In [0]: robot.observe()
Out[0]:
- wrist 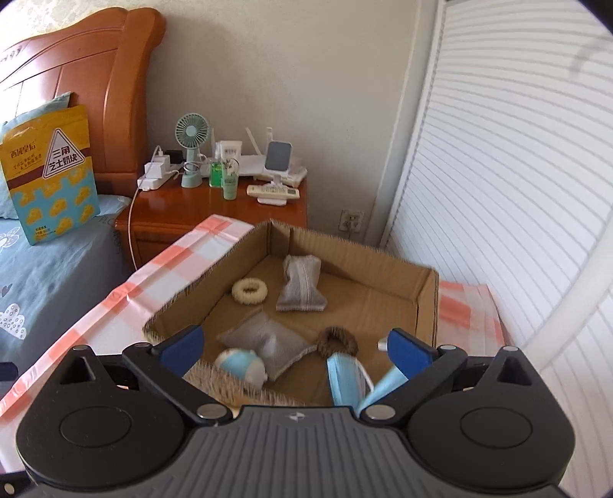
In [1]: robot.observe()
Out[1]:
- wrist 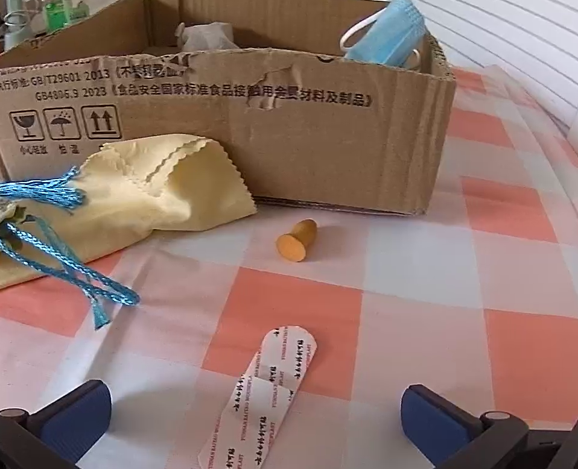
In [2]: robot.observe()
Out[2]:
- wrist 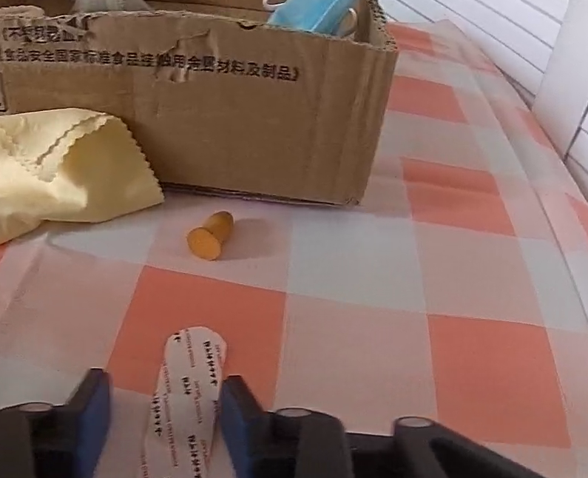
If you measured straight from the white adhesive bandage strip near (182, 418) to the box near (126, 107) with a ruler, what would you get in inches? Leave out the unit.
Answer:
4.8
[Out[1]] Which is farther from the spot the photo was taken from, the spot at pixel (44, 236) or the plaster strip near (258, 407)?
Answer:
spot at pixel (44, 236)
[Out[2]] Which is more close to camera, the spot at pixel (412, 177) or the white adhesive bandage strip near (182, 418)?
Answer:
white adhesive bandage strip near (182, 418)
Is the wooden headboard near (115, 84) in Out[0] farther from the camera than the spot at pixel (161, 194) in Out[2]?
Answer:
yes
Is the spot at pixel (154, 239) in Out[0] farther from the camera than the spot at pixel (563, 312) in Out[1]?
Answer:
yes
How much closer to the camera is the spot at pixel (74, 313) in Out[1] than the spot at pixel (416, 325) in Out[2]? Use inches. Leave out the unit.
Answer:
1.4
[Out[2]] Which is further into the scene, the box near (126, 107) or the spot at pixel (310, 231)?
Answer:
spot at pixel (310, 231)
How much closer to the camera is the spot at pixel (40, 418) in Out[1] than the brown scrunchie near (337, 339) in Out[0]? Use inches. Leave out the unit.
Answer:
8.8
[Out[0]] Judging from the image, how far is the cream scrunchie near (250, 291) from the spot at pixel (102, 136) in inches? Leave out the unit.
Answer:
28.3
